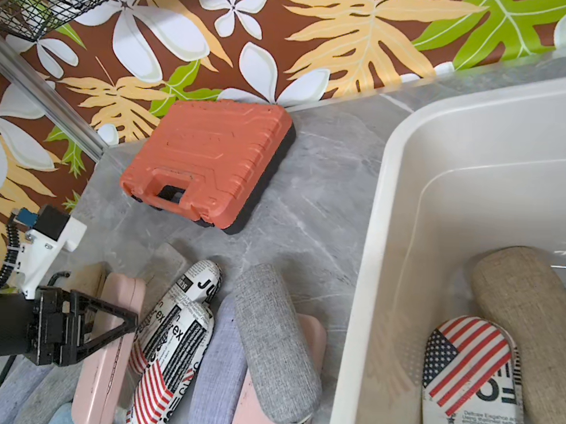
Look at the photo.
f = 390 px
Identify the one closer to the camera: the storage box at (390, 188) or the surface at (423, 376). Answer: the storage box at (390, 188)
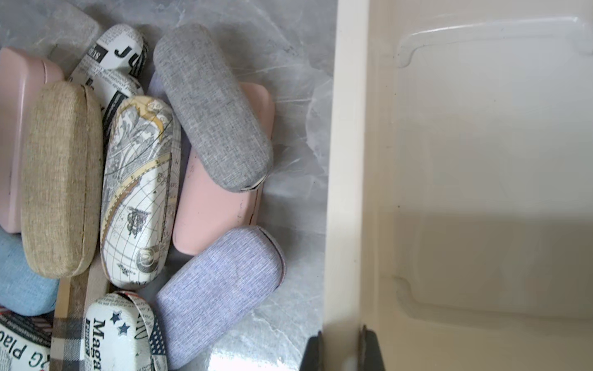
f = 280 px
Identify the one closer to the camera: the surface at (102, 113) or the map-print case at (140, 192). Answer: the map-print case at (140, 192)
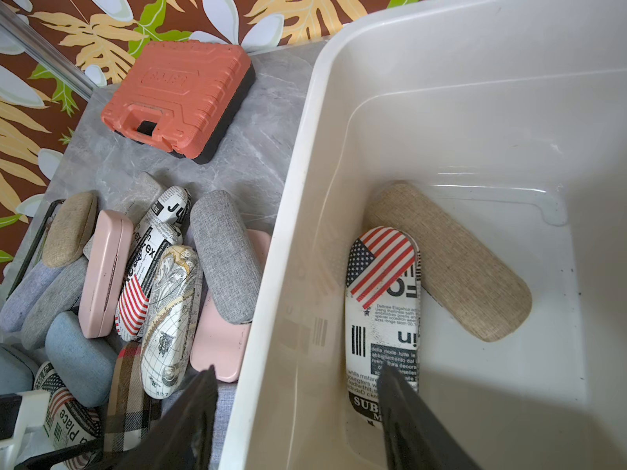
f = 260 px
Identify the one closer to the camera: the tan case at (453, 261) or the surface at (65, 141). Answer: the tan case at (453, 261)
